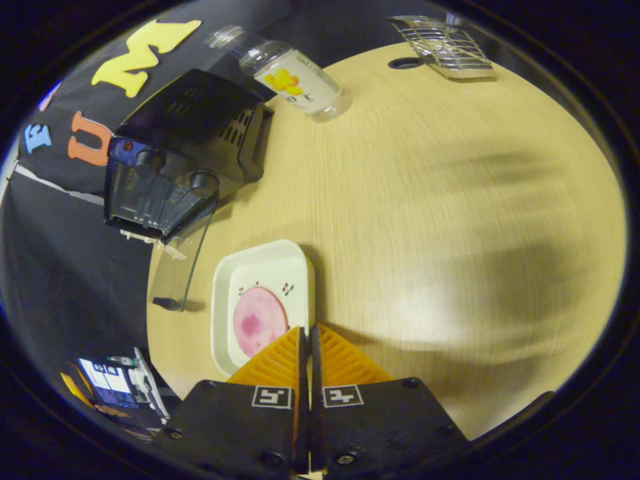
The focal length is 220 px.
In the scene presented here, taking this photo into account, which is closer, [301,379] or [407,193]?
[301,379]

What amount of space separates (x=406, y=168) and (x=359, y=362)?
14.9 cm

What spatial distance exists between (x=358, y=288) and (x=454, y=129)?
0.163m

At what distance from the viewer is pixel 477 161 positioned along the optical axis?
11.1 cm

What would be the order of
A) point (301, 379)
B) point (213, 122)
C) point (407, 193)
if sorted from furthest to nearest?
point (213, 122) > point (407, 193) > point (301, 379)

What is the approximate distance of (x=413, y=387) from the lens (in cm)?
5.8

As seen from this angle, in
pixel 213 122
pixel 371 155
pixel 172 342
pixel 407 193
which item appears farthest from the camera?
pixel 172 342

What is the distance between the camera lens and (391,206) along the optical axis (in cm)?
14.5

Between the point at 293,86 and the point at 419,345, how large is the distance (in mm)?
266

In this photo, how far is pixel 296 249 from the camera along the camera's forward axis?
162mm

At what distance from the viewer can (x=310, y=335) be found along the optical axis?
128 millimetres

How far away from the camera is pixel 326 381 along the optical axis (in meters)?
0.075

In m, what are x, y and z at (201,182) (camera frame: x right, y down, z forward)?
(-0.135, -0.077, 0.211)

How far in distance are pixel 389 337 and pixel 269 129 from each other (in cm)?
36.3

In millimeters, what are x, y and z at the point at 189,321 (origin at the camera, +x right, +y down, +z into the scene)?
(-228, 163, 302)

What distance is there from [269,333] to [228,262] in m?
0.097

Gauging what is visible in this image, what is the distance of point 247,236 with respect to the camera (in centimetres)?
24.5

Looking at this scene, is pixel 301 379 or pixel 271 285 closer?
pixel 301 379

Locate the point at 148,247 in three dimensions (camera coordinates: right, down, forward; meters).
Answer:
(-0.933, 0.042, 0.894)

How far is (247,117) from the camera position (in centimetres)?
27.0

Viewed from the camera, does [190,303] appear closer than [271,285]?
No

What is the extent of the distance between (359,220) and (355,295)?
6.2 centimetres

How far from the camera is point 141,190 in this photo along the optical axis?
365mm
